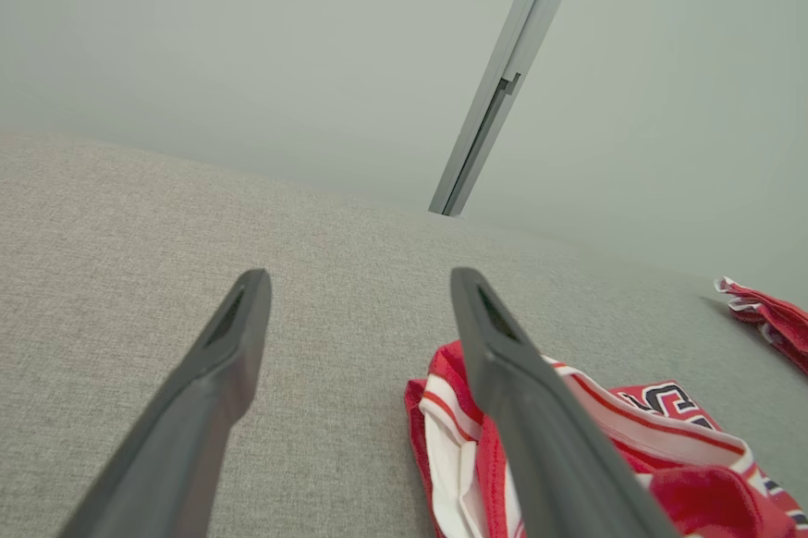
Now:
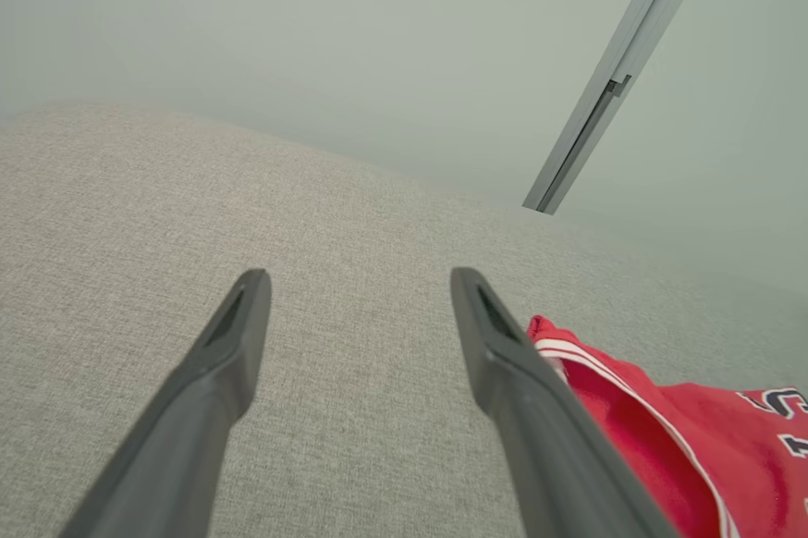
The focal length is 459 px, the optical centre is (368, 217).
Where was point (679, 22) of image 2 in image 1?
[562, 21]
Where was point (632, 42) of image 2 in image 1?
[520, 41]
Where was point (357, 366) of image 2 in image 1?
hidden
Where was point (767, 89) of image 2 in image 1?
[646, 82]
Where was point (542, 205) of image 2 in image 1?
[447, 208]
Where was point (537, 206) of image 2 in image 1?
[442, 209]
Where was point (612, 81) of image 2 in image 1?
[503, 80]
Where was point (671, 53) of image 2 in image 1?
[557, 50]
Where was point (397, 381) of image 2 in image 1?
[253, 428]
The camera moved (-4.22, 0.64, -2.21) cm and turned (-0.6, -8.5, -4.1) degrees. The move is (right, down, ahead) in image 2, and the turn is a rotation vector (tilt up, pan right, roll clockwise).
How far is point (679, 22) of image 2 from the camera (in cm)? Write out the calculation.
Same point in image 1: (562, 21)
Lens distortion: too large to triangulate
Depth by eye ≈ 63.2 cm
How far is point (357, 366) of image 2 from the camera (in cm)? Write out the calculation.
Same point in image 1: hidden, so can't triangulate
Depth by eye ≈ 23.6 cm
